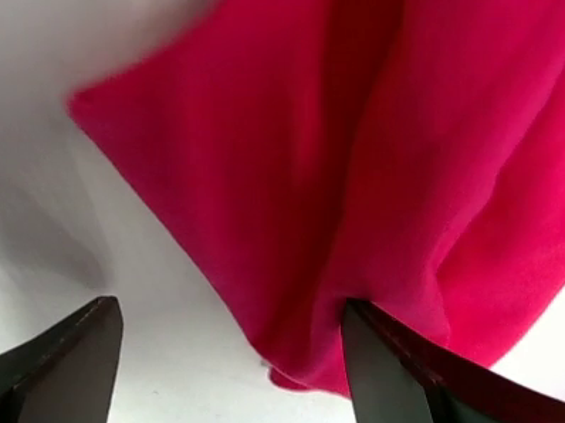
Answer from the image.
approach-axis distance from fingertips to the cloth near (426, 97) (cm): 1.7
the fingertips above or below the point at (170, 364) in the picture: above
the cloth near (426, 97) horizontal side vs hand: right
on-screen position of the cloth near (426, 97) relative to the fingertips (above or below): above
